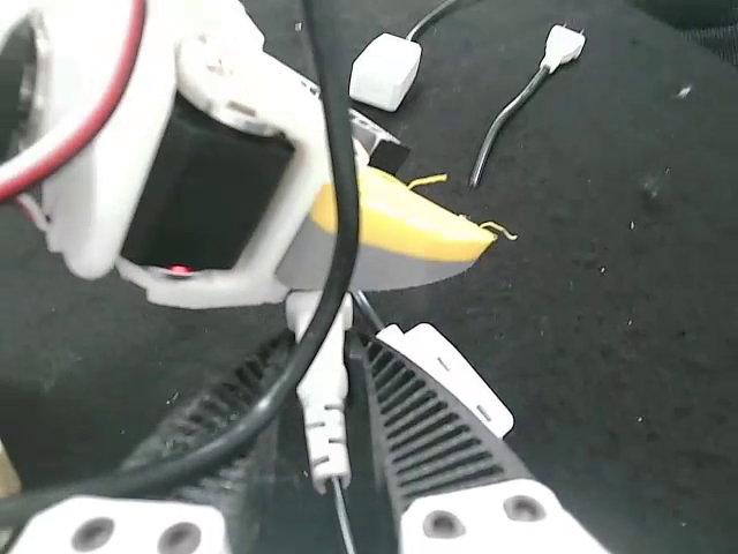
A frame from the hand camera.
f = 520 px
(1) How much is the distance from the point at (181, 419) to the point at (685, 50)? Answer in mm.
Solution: Around 439 millimeters.
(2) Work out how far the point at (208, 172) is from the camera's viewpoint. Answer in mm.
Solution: 104 millimeters, roughly.
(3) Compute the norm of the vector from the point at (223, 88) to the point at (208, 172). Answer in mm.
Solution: It's about 16 millimeters.
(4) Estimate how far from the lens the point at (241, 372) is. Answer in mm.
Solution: Its depth is about 105 millimeters.
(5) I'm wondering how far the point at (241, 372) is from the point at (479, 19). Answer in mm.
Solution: Around 356 millimeters.
